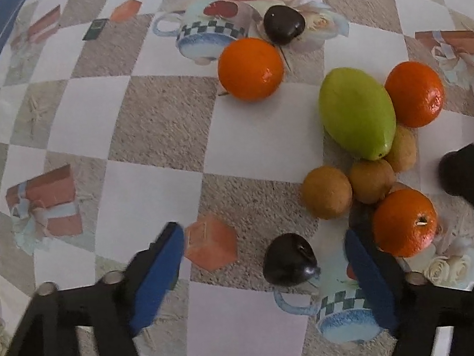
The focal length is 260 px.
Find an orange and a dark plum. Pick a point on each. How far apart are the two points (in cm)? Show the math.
Orange: pixel (404, 222), depth ~ 10.6 cm
Dark plum: pixel (290, 260), depth ~ 11.0 cm
Difference in the image plane ~ 5.7 cm
Depth difference = 11.0 - 10.6 = 0.4 cm
Distance = sqrt(difference in the image plane**2 + depth difference**2) = sqrt(5.7**2 + 0.4**2) = 5.7 cm
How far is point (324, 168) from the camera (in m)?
0.124
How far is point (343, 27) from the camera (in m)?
0.165
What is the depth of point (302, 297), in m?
0.123
